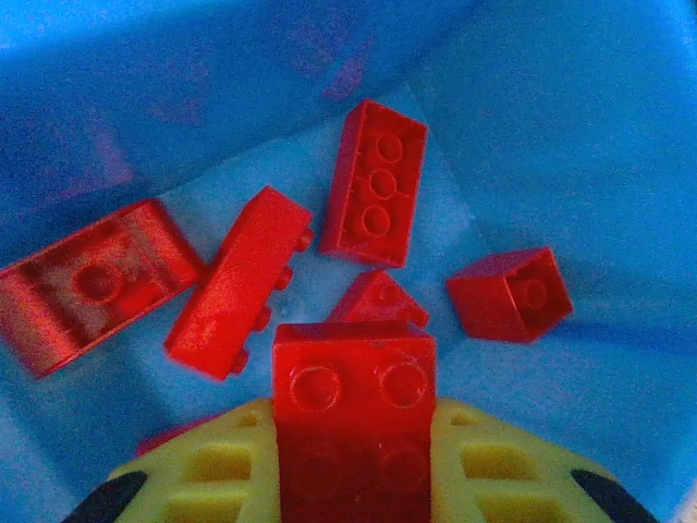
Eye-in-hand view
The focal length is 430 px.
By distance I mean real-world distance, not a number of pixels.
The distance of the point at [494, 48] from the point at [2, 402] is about 20.9 centimeters.
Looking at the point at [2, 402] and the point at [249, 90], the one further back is the point at [2, 402].
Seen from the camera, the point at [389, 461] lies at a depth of 8.2 centimeters.
